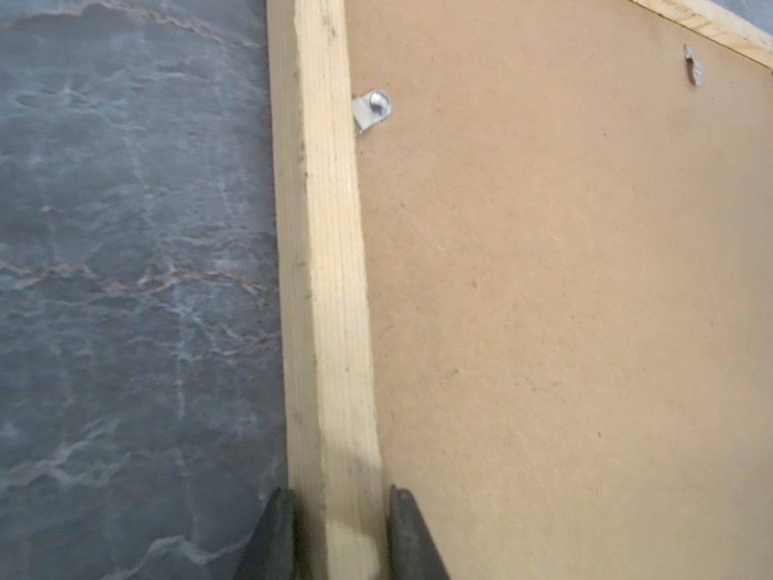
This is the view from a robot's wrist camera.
[request] Up or down in my own frame, to aim at the metal clip @ column 371, row 107?
A: up B: down
[reply] A
[request] How far forward along the gripper's pointing direction does the metal clip @ column 371, row 107 sit relative to the gripper's fingertips?
A: 1.5 in B: 2.5 in C: 4.1 in D: 6.8 in
[reply] B
[request] How far to the left or right of where the gripper is pointing is the metal clip @ column 371, row 107? Answer in inches.
[reply] 0.4 in right
